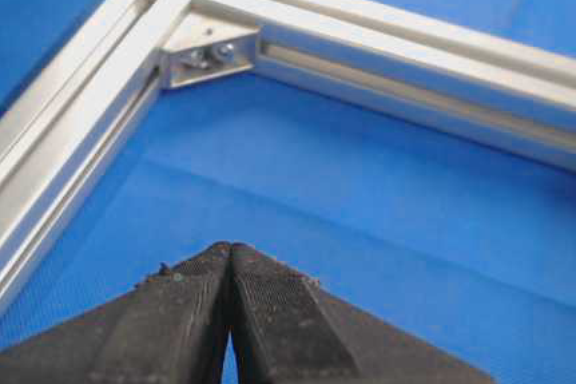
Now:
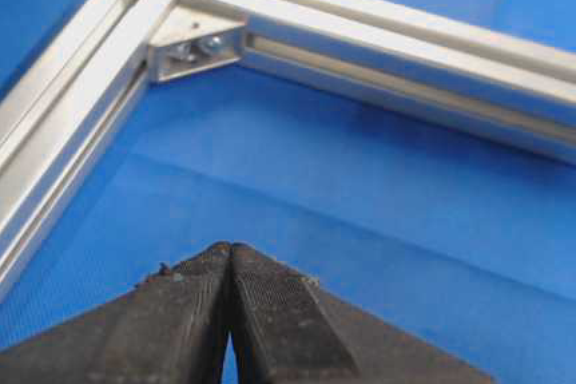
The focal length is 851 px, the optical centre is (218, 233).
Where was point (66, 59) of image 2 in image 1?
[78, 63]
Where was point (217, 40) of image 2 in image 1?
[230, 47]
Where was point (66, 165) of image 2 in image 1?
[77, 168]
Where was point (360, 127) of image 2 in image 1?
[372, 136]
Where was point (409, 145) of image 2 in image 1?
[422, 154]
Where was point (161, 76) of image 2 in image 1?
[173, 83]
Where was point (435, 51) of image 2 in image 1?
[448, 60]
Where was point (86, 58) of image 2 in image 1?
[98, 62]
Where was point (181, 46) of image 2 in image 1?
[194, 52]
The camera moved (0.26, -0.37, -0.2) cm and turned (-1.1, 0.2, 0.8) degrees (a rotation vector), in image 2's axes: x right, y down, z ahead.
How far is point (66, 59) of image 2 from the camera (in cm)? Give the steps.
Same point in image 1: (78, 63)
Lens distortion: small
With the camera's turn undone = (78, 63) rotated by (1.1, -0.2, -0.8) degrees = (72, 48)
Parallax in y = 48 − 59 = -11 px
Pixels from centre = 48 − 233 = -185 px
Depth = (focal length × move down − pixels from centre × move ahead) ÷ parallax = (851 × (-0.37) − (-185) × (-0.2)) ÷ (-11) = (-314.87 − 37) ÷ (-11) = -351.87 ÷ (-11) = 32.0 cm
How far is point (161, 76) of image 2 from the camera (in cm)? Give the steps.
Same point in image 1: (173, 83)
Lens distortion: small
With the camera's turn undone = (173, 83) rotated by (1.1, -0.2, -0.8) degrees = (168, 67)
Parallax in y = 67 − 76 = -9 px, too small to triangulate
Estimated depth ≈ 33.1 cm
